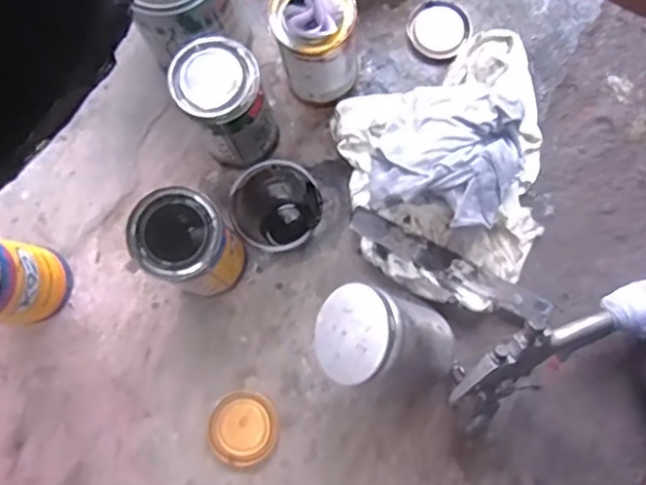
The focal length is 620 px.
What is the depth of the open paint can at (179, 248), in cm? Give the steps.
Edges: (125, 242), (243, 242)
Real size ≈ 10.3 cm
Size in the image = 243 - 125 = 118 px
Distance from the camera = focal length · real size / size in the image = 620 · 10.3 / 118 = 54.1 cm
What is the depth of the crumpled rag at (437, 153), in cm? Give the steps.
Edges: (479, 31), (479, 312)
Real size ≈ 26.0 cm
Size in the image = 312 - 31 = 281 px
Distance from the camera = focal length · real size / size in the image = 620 · 26.0 / 281 = 57.4 cm
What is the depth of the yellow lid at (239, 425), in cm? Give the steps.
Edges: (242, 390), (242, 468)
Real size ≈ 7.2 cm
Size in the image = 468 - 390 = 78 px
Distance from the camera = focal length · real size / size in the image = 620 · 7.2 / 78 = 57.2 cm
